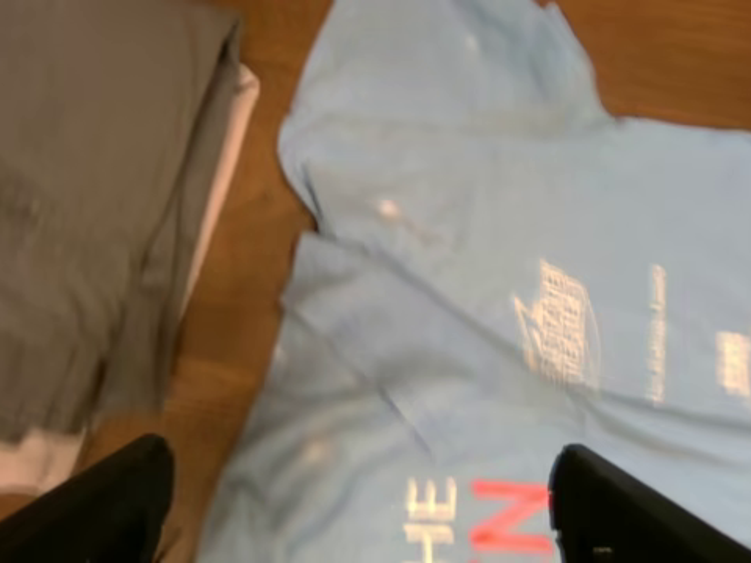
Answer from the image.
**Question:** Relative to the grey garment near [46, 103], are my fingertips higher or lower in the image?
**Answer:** lower

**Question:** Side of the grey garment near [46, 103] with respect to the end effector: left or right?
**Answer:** left

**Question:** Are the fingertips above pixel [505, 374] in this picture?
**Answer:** no

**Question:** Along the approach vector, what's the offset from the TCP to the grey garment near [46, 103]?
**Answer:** 0.21m

